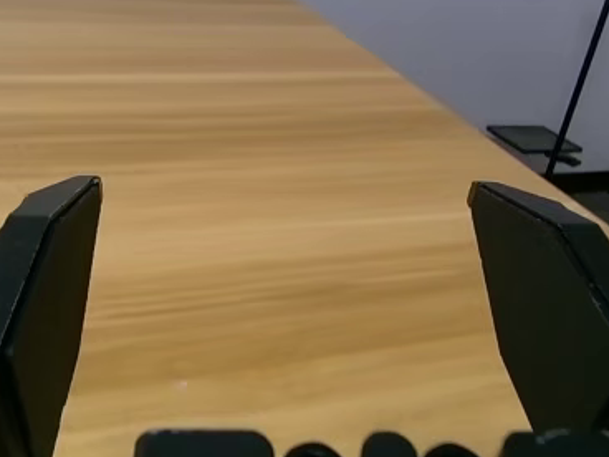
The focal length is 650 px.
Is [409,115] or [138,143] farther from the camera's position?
[409,115]

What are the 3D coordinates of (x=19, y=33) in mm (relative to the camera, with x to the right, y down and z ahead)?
(-234, -159, 502)

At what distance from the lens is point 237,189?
0.335m

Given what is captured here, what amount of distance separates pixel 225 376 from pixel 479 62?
1.354 m

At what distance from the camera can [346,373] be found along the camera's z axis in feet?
0.768

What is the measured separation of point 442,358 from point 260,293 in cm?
7.2

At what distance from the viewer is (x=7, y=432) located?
8.1 cm

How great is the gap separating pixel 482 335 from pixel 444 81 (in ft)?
4.118

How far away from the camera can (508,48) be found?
1457mm

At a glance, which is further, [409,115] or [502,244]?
[409,115]

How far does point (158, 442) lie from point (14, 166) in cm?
29.7

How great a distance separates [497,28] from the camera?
1413mm

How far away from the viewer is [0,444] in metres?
0.081

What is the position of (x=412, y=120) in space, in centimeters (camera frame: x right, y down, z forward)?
(7.2, -7.4, 44.7)

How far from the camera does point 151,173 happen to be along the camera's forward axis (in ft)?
1.104

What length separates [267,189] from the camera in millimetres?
339

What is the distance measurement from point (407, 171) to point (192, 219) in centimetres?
13.6

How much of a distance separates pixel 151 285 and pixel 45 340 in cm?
17.2

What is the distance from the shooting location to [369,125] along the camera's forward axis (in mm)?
432

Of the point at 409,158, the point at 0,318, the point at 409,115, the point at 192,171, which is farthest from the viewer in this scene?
the point at 409,115

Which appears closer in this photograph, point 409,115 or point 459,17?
point 409,115

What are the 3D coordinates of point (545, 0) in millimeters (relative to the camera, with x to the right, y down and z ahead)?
(518, -493, 1430)

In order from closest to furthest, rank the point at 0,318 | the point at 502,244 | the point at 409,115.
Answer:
the point at 0,318, the point at 502,244, the point at 409,115
